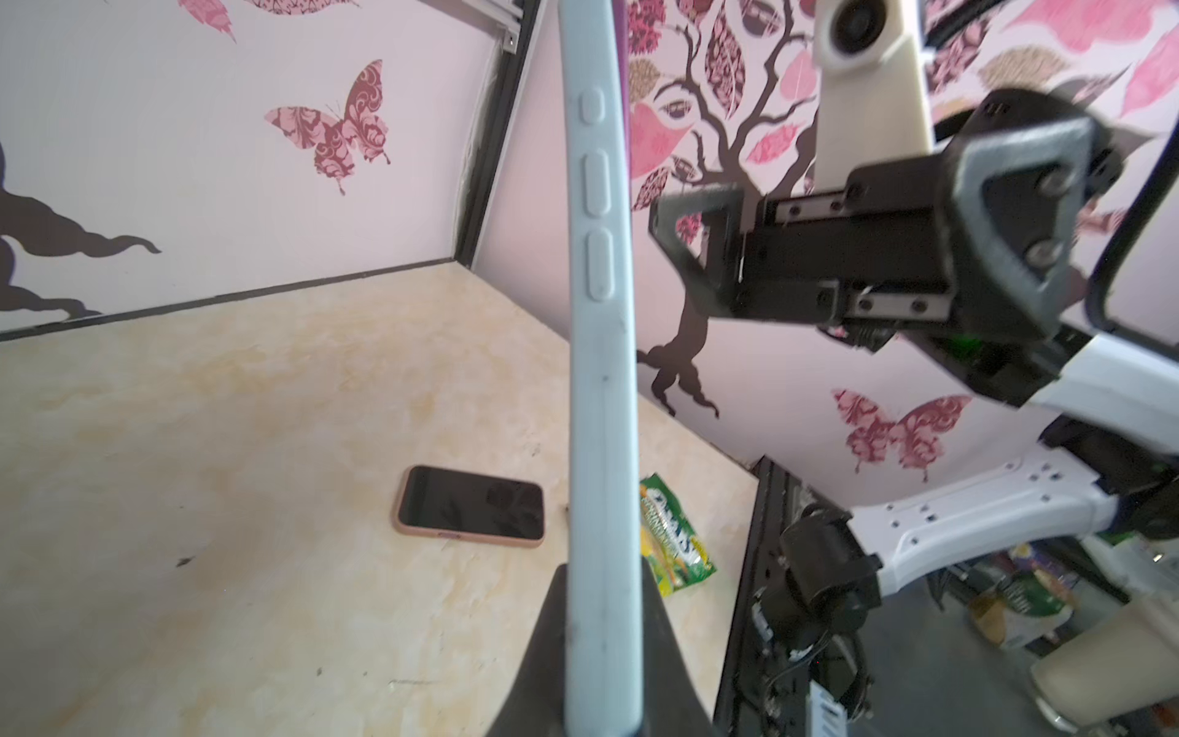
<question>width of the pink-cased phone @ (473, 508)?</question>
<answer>7.0 cm.</answer>
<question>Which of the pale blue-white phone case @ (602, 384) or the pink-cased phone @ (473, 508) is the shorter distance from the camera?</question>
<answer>The pale blue-white phone case.</answer>
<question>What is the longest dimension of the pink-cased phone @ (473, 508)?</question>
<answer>15.2 cm.</answer>
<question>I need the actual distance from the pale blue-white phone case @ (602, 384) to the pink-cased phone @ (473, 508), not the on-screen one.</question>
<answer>41.5 cm.</answer>
